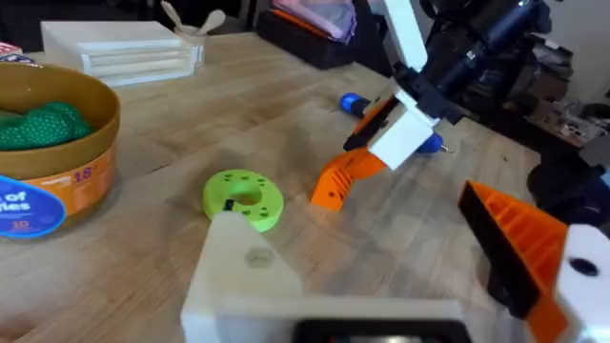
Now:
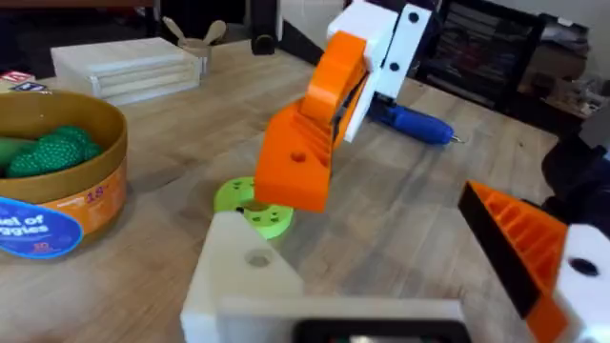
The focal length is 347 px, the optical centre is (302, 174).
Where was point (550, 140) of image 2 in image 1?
[533, 157]
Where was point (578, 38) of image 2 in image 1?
[562, 61]
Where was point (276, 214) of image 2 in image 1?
[266, 209]
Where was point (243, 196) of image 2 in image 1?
[233, 189]
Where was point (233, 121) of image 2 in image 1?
[227, 113]
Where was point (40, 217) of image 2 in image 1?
[22, 194]
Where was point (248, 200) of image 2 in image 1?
[238, 193]
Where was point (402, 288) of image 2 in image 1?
[387, 289]
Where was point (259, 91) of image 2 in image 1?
[254, 85]
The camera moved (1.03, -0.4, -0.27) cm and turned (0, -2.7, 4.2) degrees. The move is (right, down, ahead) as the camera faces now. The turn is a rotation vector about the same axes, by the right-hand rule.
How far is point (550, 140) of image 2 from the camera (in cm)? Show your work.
In image 1: (533, 157)
Lens distortion: small
Corrected for the turn = (533, 157) rotated by (0, 2.7, -4.2) degrees = (555, 138)
Disparity in x = 555 − 550 = 5 px, too small to triangulate
Depth ≈ 81.4 cm
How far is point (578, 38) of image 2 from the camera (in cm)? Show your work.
In image 1: (562, 61)
Lens distortion: small
Corrected for the turn = (562, 61) rotated by (0, 2.7, -4.2) degrees = (579, 37)
Disparity in x = 579 − 578 = 1 px, too small to triangulate
Depth ≈ 193.0 cm
